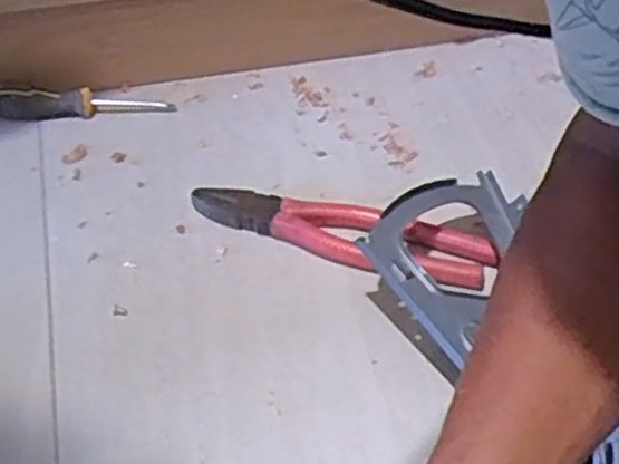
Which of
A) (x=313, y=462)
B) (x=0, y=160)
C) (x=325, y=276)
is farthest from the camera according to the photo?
(x=0, y=160)

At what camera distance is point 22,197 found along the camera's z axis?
0.61 meters

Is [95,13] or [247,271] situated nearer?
[247,271]

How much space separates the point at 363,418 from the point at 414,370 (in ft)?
0.15

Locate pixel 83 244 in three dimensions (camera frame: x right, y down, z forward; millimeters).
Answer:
(-166, 9, 573)

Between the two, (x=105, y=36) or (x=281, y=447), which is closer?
(x=281, y=447)

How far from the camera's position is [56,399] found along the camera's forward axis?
47.2cm

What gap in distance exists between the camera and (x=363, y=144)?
67.7cm

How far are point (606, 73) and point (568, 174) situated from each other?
0.11 metres

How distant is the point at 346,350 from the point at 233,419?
8.7cm

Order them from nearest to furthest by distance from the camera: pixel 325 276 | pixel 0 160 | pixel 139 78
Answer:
1. pixel 325 276
2. pixel 0 160
3. pixel 139 78

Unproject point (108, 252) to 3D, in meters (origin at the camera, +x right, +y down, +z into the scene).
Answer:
(-0.146, 0.015, 0.568)

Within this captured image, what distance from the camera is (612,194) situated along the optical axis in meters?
0.36

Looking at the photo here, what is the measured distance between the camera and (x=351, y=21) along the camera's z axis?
761 mm

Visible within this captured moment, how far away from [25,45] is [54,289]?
256 millimetres

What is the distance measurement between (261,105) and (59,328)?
29.9 cm

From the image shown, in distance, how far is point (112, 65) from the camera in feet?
2.40

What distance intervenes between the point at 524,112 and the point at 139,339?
0.41 m

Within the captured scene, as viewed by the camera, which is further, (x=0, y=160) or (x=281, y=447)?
(x=0, y=160)

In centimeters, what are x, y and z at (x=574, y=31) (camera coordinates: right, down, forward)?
(9.0, -6.8, 27.2)

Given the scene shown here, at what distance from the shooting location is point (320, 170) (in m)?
0.65

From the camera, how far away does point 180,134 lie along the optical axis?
2.244ft

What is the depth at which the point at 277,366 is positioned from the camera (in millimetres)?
493
